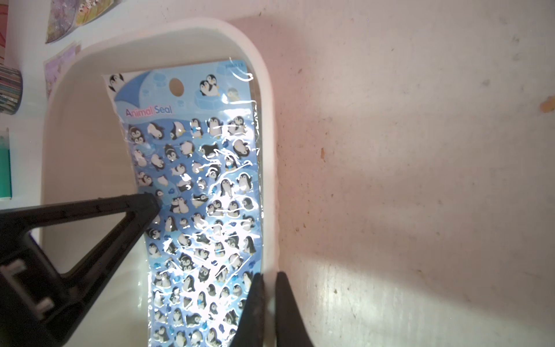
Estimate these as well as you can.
The distance between the lens and the blue penguin sticker sheet seen at (195, 180) is 14.2 cm.
Measured from the camera, pixel (469, 307) is 10.6 cm away.
Pixel (453, 326) is at a depth of 10.9 cm.
Measured point to point, pixel (201, 153) and the blue penguin sticker sheet seen at (195, 180) are 2.0 cm apart.
